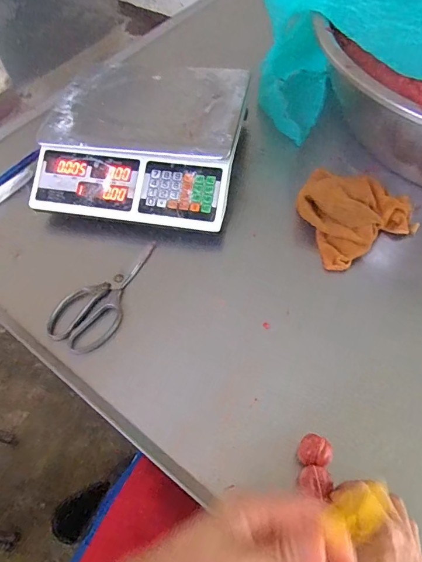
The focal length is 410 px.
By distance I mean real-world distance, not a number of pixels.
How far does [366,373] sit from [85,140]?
546mm

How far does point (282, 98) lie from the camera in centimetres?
79.1

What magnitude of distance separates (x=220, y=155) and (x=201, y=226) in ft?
0.370

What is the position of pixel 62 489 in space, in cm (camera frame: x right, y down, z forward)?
(-43.6, 61.1, 120.2)

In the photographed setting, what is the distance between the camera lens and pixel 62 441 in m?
1.253

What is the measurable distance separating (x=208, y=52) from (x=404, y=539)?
92.7 cm

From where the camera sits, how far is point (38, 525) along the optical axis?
1151mm

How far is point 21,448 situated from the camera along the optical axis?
1.217 m

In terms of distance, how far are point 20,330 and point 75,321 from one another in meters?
0.076

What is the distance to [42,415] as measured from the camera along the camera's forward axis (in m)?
1.260

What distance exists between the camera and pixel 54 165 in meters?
0.672

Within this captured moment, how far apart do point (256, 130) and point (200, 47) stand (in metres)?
0.283

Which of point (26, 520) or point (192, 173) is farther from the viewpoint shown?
point (26, 520)

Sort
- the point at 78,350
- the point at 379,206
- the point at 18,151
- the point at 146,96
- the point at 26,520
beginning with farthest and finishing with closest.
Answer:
the point at 26,520
the point at 18,151
the point at 146,96
the point at 379,206
the point at 78,350

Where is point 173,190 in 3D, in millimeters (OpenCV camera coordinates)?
(-58, -142, 641)

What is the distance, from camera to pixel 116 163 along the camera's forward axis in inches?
25.87

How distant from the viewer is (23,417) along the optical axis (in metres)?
1.255

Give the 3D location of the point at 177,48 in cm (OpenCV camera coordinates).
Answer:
(-7.5, -53.1, 93.5)

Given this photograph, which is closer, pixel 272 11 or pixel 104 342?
pixel 104 342

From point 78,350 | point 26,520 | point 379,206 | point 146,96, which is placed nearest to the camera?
point 78,350

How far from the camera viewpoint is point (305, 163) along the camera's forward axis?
76.8 centimetres

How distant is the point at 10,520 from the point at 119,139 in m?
1.099

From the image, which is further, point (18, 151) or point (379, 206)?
point (18, 151)
